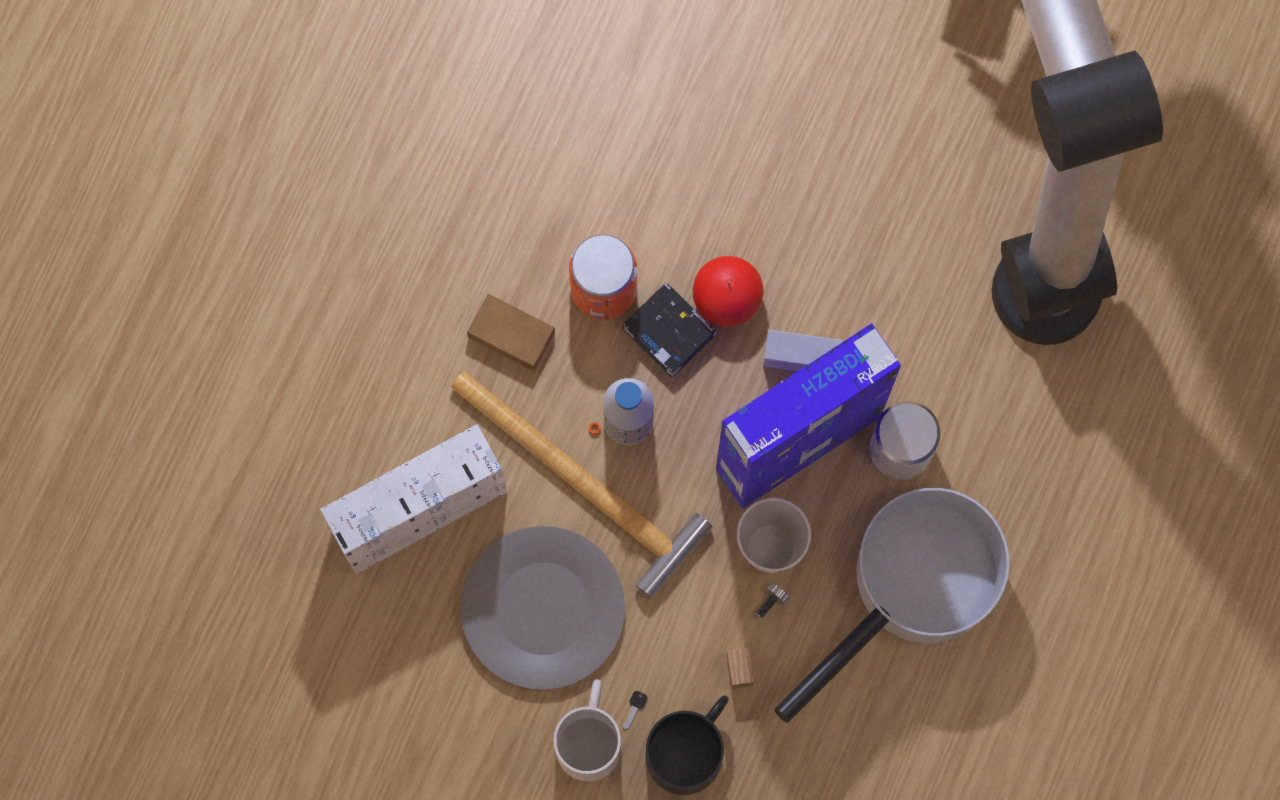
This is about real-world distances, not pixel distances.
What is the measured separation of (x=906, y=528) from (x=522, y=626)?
46.1cm

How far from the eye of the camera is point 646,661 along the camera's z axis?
3.874 meters

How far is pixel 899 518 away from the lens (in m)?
3.902

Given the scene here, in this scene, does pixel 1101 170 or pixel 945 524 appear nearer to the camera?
pixel 1101 170

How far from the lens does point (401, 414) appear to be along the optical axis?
12.892 feet

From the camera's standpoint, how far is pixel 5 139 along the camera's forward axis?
399.2cm

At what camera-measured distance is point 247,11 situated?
402.3 centimetres

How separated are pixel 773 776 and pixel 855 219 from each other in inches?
26.27

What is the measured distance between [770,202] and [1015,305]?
31.6 cm

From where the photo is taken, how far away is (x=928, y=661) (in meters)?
3.875

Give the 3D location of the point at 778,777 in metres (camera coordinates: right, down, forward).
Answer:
(0.159, 0.434, 3.849)

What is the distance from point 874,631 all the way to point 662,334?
43.5 cm

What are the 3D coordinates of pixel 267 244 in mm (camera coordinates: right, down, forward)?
(-442, -184, 3968)

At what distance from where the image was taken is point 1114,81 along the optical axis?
3.352m

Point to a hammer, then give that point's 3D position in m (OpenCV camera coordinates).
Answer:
(592, 489), at (-0.055, 0.104, 3.887)

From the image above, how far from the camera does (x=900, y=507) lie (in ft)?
12.741

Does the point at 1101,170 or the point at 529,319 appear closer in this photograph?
the point at 1101,170

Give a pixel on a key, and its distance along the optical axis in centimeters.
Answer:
[636,705], 386.2 centimeters
